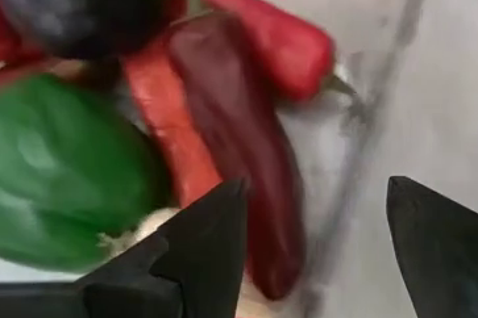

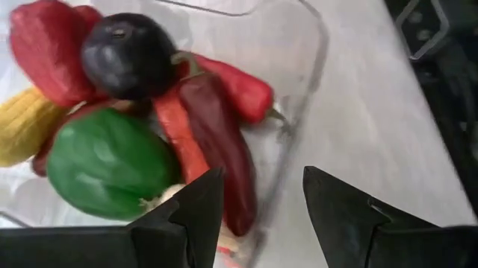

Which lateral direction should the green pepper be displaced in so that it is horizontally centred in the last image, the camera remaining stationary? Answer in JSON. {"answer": "right"}
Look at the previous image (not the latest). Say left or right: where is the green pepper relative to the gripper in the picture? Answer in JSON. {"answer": "left"}
